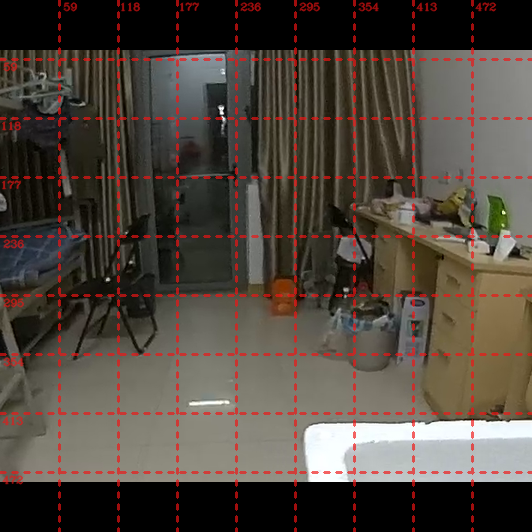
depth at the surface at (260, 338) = 288 cm
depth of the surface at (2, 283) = 245 cm
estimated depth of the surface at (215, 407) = 205 cm
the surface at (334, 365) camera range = 247 cm
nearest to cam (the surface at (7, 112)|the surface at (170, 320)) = The surface at (7, 112)
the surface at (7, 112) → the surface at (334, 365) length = 223 cm
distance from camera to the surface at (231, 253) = 381 cm
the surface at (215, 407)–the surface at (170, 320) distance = 126 cm
